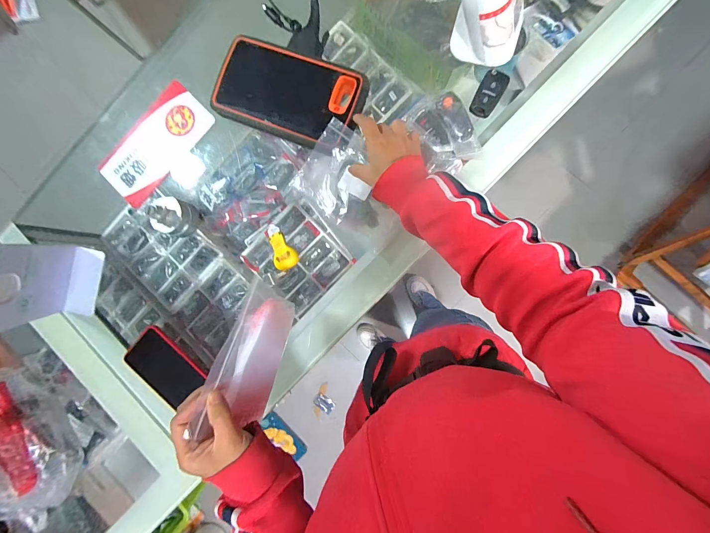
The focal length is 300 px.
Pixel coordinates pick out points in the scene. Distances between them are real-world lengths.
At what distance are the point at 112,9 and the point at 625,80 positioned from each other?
2.386 m

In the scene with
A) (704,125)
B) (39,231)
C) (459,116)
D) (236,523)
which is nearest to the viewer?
(236,523)

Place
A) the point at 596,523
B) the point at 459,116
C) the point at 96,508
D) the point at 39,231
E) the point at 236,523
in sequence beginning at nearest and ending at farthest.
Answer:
the point at 596,523
the point at 236,523
the point at 459,116
the point at 39,231
the point at 96,508

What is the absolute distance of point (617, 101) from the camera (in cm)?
116.3

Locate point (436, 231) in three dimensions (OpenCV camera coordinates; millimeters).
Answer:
(88, -37, 328)

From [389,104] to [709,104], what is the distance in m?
1.259

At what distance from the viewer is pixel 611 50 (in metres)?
0.441

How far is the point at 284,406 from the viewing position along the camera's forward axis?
51.00 inches

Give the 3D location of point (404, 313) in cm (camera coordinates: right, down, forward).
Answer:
(21.0, 19.9, 128.4)

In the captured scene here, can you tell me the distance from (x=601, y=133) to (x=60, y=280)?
5.482ft

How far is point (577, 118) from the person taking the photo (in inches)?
46.62

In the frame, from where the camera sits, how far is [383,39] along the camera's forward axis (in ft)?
2.230

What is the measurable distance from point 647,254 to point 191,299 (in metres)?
1.406

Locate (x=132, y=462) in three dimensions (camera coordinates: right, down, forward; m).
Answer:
(-0.556, 0.488, 0.758)

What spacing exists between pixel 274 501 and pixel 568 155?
4.840 ft

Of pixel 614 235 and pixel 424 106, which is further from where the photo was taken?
pixel 614 235

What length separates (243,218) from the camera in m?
0.708

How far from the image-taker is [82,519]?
71.7cm

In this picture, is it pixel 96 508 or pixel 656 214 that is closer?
pixel 96 508

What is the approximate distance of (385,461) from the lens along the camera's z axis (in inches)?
9.01

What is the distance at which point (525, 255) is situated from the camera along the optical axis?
0.294 m

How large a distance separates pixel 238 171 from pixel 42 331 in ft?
1.524

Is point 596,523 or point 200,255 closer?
point 596,523
